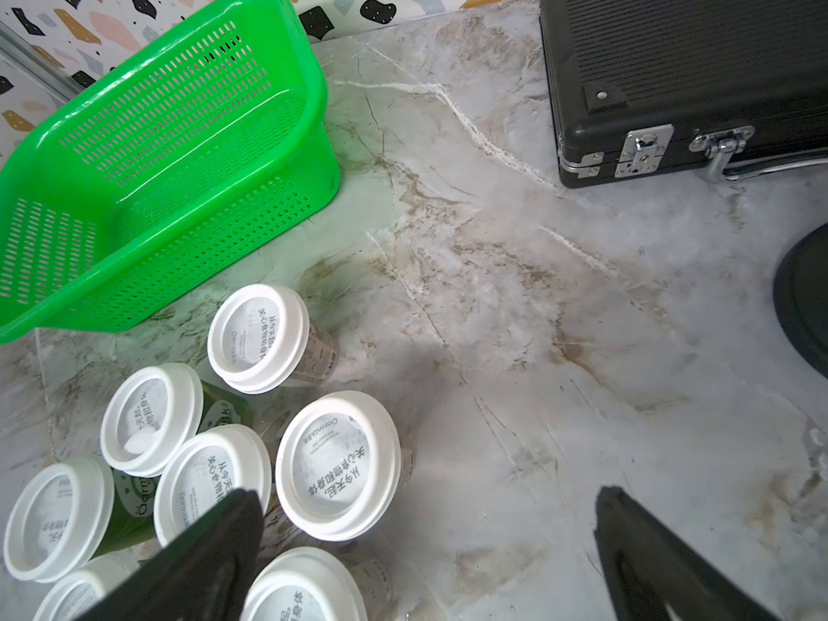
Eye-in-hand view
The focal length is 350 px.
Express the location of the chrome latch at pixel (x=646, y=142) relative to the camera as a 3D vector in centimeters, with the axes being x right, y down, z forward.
(14.6, -10.1, 23.4)
